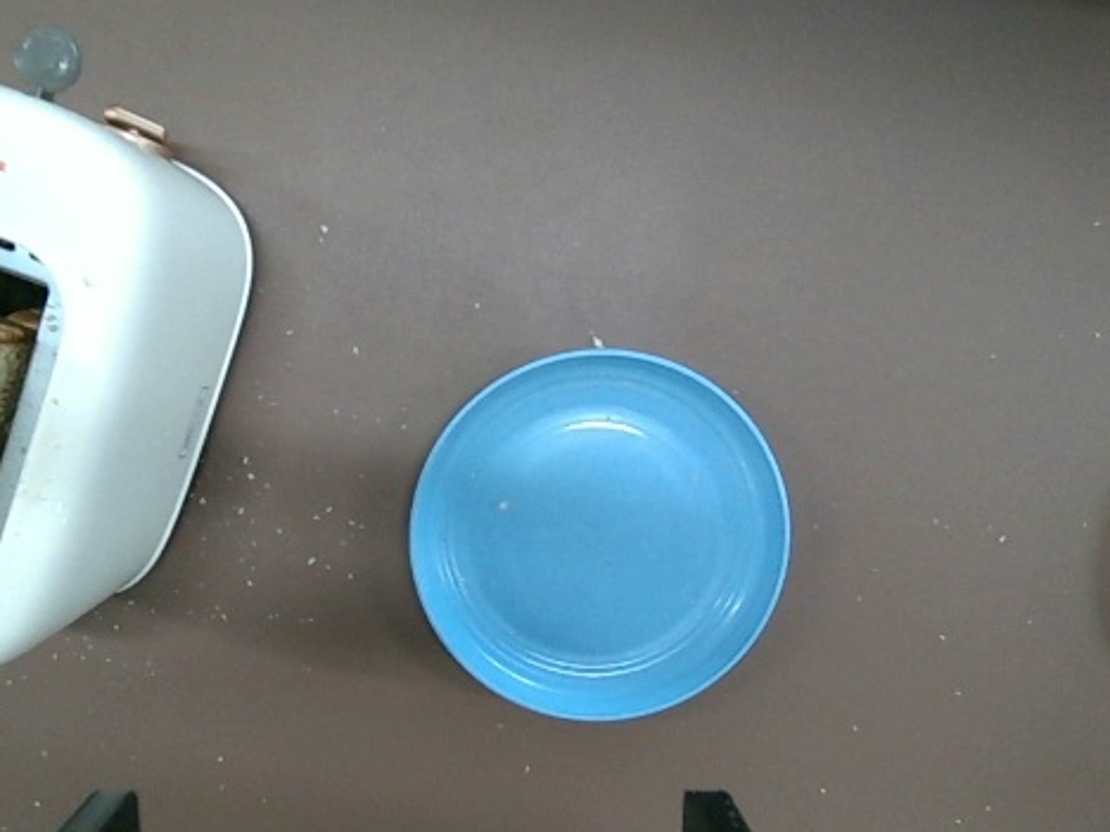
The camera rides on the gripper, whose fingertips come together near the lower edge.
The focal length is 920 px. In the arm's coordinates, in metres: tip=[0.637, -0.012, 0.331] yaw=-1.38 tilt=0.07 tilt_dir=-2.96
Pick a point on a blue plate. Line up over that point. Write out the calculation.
Blue plate: pixel (603, 532)
Going straight down, the gripper lands at: (454, 481)
Offset right in the image ≈ 0.080 m
Offset up in the image ≈ -0.031 m
Image right, in the arm's axes = (cos(yaw), sin(yaw)) = (cos(-1.38), sin(-1.38)) = (0.190, -0.982)
Image up, in the arm's axes = (-sin(yaw), cos(yaw)) = (0.982, 0.190)
Move = offset right × image right + offset up × image up = 0.080 × (0.190, -0.982) + (-0.031) × (0.982, 0.190) = (-0.015, -0.084) m
Target = tip + move = (0.637, -0.012) + (-0.015, -0.084) = (0.622, -0.096) m
Distance to move = √((-0.015)² + (-0.084)²) = 0.085 m
Lined up before moving (within 0.02 m)? 0.085 ≥ 0.02, so no
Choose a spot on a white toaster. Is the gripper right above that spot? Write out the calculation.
White toaster: pixel (134, 337)
Going straight down, the gripper lands at: (454, 481)
Offset right in the image ≈ -0.114 m
Offset up in the image ≈ 0.080 m
Image right, in the arm's axes = (cos(yaw), sin(yaw)) = (cos(-1.38), sin(-1.38)) = (0.190, -0.982)
Image up, in the arm's axes = (-sin(yaw), cos(yaw)) = (0.982, 0.190)
Move = offset right × image right + offset up × image up = -0.114 × (0.190, -0.982) + 0.080 × (0.982, 0.190) = (0.057, 0.127) m
Target = tip + move = (0.637, -0.012) + (0.057, 0.127) = (0.694, 0.115) m
Distance to move = √(0.057² + 0.127²) = 0.139 m
Lined up (within 0.02 m)? 0.139 ≥ 0.02, so no
